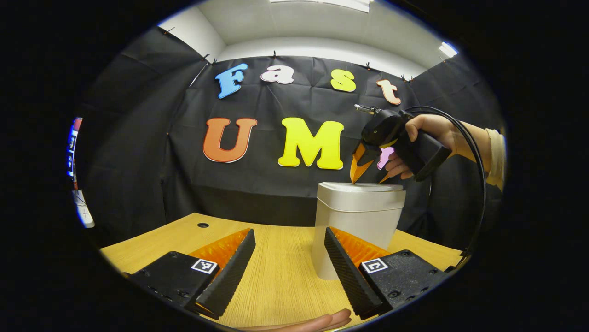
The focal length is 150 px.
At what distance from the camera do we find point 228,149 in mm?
623

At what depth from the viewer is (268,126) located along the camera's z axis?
66.3cm

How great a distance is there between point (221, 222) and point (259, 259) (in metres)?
0.325

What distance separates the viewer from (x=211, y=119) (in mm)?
620

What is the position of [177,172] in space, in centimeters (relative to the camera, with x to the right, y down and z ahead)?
(-58.4, 2.3, 56.7)

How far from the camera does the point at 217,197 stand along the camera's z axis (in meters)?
0.603

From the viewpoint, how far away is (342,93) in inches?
28.81

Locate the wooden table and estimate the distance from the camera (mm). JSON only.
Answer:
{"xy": [276, 272], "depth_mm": 278}

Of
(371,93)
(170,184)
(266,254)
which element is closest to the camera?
(266,254)

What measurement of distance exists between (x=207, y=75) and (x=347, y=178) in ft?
3.537

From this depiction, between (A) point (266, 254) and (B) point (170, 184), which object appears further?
(B) point (170, 184)

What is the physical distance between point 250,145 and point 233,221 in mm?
411

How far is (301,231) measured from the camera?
0.585 m

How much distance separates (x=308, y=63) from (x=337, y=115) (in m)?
0.475

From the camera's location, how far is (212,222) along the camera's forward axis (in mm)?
549

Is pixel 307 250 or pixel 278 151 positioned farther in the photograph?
pixel 278 151

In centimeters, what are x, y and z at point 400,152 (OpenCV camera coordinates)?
(19.8, -3.4, 22.1)

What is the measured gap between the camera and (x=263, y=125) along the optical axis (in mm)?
661
